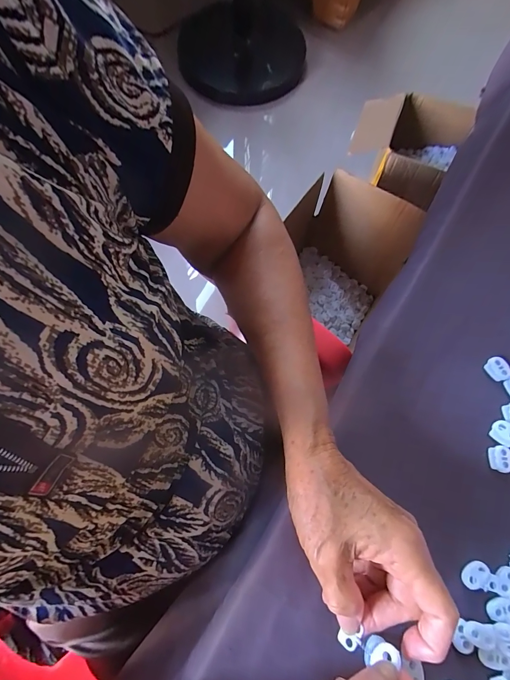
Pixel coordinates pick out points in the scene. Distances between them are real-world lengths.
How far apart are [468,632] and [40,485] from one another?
0.311 m

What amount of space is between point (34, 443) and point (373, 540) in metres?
0.192

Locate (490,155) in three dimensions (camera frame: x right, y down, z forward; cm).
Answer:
(29.0, -22.2, 45.7)

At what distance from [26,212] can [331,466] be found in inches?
8.24

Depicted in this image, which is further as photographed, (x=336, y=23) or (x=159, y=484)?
(x=336, y=23)

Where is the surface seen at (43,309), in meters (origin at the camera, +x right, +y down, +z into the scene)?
(-0.095, -0.012, 0.147)

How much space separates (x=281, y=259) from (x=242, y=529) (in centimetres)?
25.7

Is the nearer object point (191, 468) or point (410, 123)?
point (191, 468)

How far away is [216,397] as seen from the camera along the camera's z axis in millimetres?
280

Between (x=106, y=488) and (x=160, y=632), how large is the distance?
0.193m

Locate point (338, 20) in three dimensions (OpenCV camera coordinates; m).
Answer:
(0.297, -1.141, 1.383)

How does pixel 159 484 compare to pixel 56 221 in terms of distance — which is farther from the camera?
pixel 159 484

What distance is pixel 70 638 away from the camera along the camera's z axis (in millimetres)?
285

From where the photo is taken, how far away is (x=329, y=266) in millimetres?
891

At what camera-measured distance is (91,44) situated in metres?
0.167

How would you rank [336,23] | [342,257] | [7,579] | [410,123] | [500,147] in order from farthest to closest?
[336,23]
[410,123]
[342,257]
[500,147]
[7,579]

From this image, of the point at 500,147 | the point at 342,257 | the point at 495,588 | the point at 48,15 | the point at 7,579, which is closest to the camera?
the point at 48,15

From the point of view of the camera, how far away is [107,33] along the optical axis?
17.5cm

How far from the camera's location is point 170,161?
0.230 metres

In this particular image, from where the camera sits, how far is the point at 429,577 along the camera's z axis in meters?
0.175

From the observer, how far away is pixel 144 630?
0.284 m

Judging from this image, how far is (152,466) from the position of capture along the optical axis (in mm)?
216

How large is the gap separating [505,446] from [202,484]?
262mm
